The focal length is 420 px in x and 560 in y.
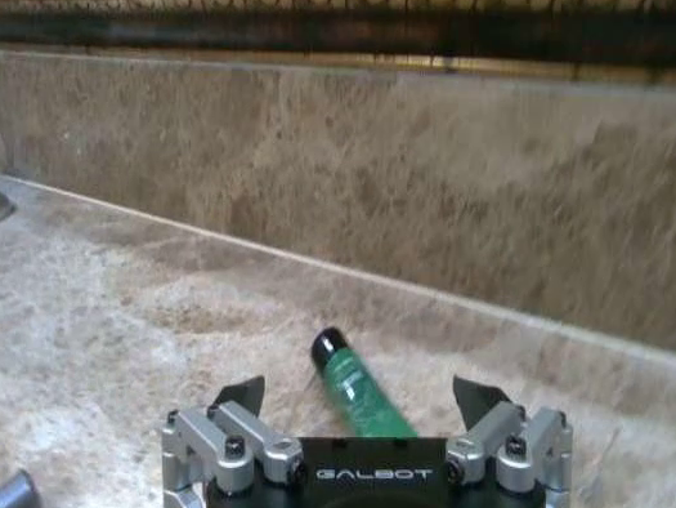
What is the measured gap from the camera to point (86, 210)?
0.465 meters

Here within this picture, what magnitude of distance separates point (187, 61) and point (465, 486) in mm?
329

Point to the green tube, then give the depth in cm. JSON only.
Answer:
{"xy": [353, 388], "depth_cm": 23.8}

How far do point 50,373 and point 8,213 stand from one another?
26.6 cm

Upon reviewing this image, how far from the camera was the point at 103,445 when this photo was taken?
0.249m

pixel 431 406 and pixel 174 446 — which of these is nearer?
pixel 174 446

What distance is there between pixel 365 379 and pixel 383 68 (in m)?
0.151

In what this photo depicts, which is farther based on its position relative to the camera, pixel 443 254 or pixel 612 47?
pixel 443 254

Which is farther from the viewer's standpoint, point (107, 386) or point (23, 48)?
point (23, 48)

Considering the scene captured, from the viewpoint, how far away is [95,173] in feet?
1.511

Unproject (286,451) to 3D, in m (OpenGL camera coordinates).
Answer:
(-0.015, -0.044, -0.123)

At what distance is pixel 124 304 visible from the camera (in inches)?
13.53

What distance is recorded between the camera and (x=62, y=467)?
0.790ft

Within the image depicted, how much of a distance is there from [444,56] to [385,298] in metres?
0.137

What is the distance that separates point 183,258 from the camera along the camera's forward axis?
15.11 inches

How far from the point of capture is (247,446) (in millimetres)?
126

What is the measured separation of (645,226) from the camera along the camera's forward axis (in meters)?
0.242

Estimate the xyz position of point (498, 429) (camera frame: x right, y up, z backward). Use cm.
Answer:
(5.3, -4.4, -13.8)
